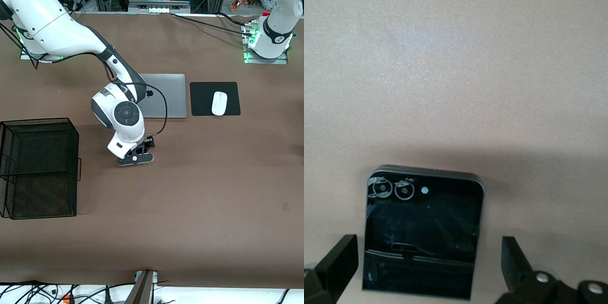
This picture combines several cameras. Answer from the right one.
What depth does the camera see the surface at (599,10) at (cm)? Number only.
14.8
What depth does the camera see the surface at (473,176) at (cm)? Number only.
15.5
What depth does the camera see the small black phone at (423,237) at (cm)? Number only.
14.9
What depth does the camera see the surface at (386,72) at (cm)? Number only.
15.0
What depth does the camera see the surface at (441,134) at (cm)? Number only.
15.7
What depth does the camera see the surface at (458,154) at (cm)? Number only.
15.9
